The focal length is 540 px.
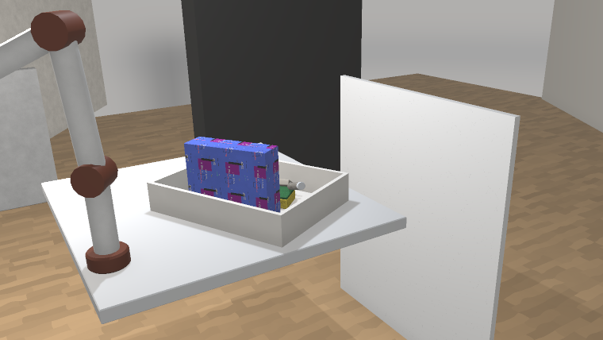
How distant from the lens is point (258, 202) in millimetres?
1266

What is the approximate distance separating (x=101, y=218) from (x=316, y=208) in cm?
46.7

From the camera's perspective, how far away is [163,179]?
137.3 centimetres

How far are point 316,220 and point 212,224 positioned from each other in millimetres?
241

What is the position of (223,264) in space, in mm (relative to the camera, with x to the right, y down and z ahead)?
(-157, 191, 1097)

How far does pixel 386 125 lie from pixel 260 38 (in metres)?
0.889

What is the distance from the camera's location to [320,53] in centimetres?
263.9

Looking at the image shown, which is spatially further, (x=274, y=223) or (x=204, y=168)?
(x=204, y=168)

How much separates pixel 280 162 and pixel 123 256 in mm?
523

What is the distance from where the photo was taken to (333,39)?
2.653 m

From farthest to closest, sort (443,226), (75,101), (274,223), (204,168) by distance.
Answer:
(443,226)
(204,168)
(274,223)
(75,101)

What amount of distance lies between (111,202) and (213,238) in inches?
9.62

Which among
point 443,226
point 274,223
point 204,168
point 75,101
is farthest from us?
point 443,226

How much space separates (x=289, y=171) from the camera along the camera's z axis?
1.463 meters

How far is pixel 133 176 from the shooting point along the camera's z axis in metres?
1.609

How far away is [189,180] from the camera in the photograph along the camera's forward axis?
1.335 meters

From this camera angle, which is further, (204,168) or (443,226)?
(443,226)

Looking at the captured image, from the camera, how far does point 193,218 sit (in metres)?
1.287

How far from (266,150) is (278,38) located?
1.384 m

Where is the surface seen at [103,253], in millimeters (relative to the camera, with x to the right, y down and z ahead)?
(-389, 165, 1076)

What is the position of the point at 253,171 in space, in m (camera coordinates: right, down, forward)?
(-0.109, 0.005, 1.244)

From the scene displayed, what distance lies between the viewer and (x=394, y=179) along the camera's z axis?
73.26 inches
